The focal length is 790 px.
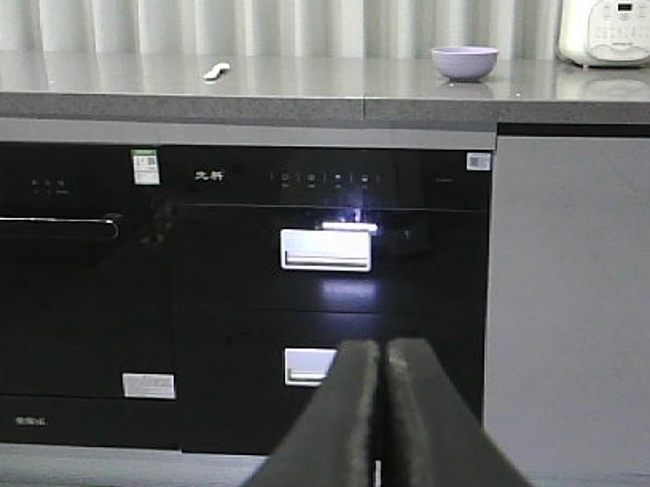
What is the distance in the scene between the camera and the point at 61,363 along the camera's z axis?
1597 millimetres

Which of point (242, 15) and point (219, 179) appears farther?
point (242, 15)

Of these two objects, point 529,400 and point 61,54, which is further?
point 61,54

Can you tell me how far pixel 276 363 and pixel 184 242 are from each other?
0.958 feet

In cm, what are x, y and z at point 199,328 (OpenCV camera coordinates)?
(-23.5, 16.1, 153.8)

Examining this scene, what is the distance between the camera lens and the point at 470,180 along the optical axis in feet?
4.481

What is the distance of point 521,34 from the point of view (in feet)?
6.175

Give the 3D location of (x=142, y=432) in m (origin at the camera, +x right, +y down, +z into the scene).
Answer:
(-0.359, 0.373, 1.636)

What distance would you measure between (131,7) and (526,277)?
1251 millimetres

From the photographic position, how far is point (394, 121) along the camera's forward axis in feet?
4.393

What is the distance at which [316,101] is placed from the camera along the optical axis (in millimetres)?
1339

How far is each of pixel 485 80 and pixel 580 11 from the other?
1.091 feet

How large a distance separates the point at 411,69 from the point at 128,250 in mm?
708

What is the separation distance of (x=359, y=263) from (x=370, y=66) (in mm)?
525

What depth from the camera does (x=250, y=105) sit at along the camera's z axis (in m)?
1.358

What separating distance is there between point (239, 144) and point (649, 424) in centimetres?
92.2

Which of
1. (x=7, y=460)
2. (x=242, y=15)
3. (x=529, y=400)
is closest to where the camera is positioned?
(x=529, y=400)

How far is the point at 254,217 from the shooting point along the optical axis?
144.5 centimetres

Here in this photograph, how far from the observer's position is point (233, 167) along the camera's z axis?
1418mm

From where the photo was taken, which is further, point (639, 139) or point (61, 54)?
point (61, 54)

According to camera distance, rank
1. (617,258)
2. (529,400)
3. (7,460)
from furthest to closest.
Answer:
(7,460)
(529,400)
(617,258)

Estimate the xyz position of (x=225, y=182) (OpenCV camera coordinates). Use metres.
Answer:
(-0.177, -0.110, 1.429)

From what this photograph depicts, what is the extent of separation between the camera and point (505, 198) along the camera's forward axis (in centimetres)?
136.5
